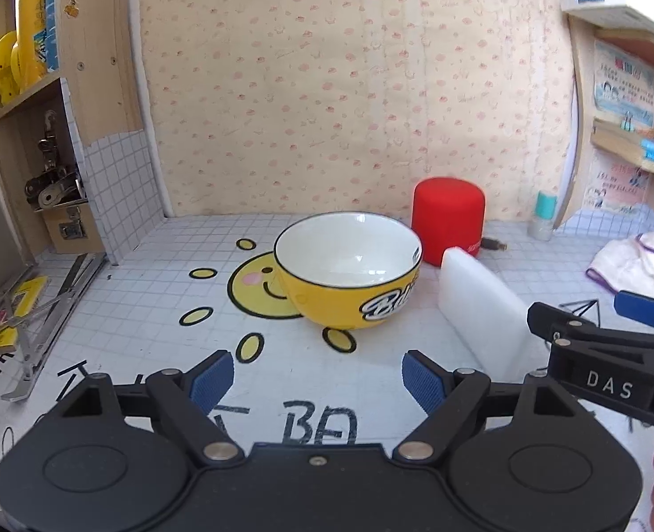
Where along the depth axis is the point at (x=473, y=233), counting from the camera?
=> ~30.8 cm
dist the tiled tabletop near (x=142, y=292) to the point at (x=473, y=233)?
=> ~34.6 cm
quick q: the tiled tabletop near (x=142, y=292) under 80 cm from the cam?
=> yes
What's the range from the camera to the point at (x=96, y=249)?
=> ~38.9 cm
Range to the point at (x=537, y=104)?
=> ~31.9 cm
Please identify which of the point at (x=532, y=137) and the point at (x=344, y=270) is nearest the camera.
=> the point at (x=344, y=270)
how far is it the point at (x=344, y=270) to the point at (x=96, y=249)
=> ~36.1 cm
